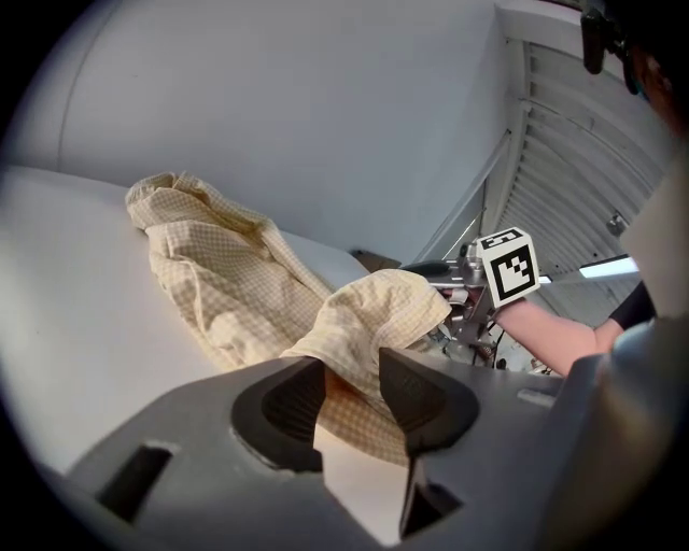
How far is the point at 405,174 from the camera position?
0.655 meters

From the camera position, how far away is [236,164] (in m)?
0.301

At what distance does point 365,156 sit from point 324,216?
26.0 centimetres

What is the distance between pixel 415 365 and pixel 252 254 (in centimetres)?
23.0

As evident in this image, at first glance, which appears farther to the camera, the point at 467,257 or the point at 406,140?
the point at 406,140

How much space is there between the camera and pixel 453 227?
2092 millimetres

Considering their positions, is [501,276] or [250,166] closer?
[501,276]

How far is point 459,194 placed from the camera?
1.121 meters

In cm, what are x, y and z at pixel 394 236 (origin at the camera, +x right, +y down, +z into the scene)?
(27.8, -23.1, 96.3)

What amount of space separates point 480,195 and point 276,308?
117.83 inches

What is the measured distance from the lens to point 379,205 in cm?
70.2

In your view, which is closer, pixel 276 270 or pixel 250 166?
pixel 276 270

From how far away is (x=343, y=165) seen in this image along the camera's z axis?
0.474 metres

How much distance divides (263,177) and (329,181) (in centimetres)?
21.2

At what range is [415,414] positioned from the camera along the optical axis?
0.060m

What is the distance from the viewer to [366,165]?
52.0 centimetres

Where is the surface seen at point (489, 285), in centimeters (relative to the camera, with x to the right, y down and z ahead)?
(16.4, 1.4, 15.6)

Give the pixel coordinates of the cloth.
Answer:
(367,323)
